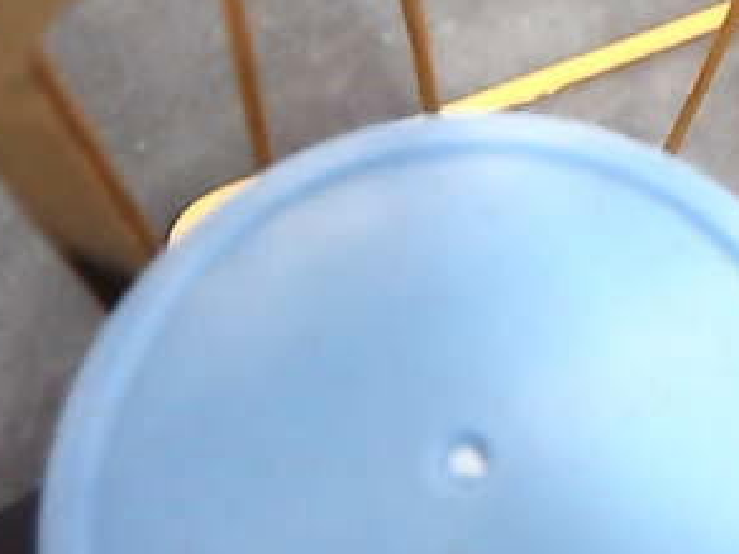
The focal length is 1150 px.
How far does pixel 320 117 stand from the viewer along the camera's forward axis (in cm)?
26.3

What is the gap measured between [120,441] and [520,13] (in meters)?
0.208

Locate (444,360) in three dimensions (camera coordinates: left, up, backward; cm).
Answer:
(-0.5, -0.6, -8.2)

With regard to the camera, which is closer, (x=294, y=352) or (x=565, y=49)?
(x=294, y=352)

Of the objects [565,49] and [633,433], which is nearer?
[633,433]

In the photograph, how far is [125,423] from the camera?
83 millimetres

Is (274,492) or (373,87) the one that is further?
(373,87)

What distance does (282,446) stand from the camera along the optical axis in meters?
0.081

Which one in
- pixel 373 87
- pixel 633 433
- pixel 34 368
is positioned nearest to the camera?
pixel 633 433

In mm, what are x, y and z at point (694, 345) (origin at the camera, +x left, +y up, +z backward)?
(-23, -5, -81)

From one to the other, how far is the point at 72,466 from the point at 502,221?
35 mm

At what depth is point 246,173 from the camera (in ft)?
0.851

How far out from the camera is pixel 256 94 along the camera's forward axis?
25.5 cm

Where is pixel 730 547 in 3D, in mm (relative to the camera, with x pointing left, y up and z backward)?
(-23, -18, -74)

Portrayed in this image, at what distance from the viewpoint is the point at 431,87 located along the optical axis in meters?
0.255

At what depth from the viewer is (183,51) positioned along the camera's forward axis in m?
0.272

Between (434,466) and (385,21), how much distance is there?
0.206 metres

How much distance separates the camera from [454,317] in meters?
0.084

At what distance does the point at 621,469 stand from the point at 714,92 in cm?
19.9

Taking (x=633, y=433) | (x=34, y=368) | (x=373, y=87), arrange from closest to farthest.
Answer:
(x=633, y=433) < (x=34, y=368) < (x=373, y=87)

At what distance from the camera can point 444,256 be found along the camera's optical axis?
0.086 metres
